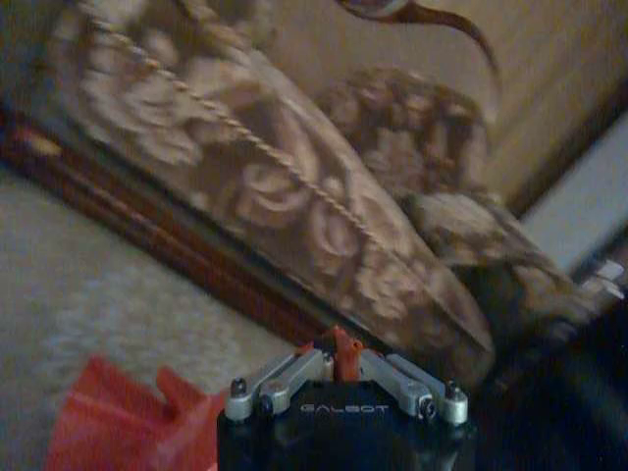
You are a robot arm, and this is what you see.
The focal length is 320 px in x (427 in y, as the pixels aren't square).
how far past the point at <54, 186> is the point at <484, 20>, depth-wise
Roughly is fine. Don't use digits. one thousand sixty-six millimetres
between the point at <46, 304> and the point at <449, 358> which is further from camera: the point at <449, 358>
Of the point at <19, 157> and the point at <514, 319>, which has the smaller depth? the point at <19, 157>
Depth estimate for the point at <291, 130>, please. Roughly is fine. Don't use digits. six hundred seventy-nine millimetres
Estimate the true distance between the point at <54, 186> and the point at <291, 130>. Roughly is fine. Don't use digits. five hundred one millimetres
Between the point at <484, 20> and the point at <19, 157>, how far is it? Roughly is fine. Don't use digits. two thousand two millimetres
